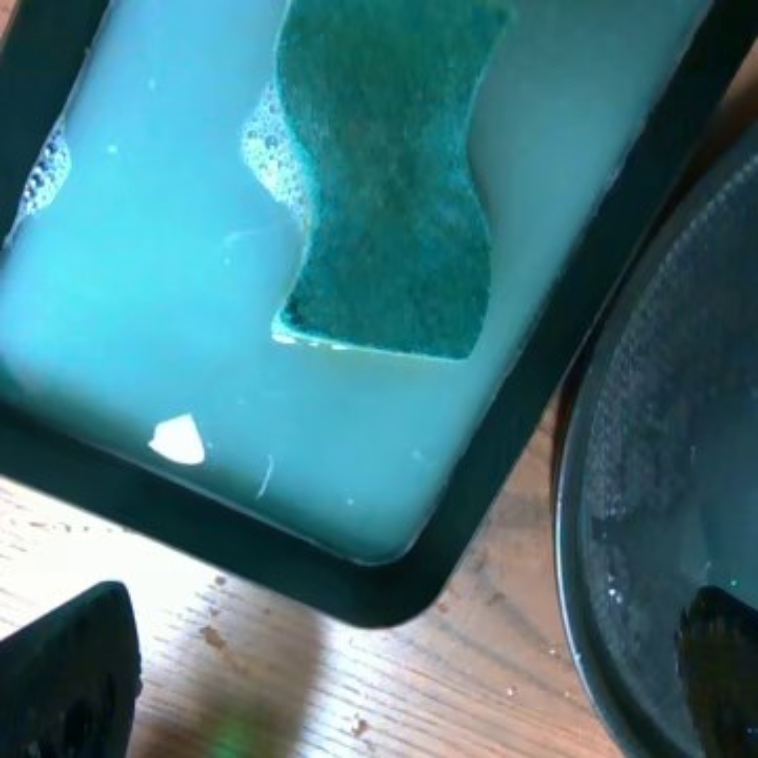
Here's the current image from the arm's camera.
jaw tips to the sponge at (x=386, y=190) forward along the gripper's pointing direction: 6 inches
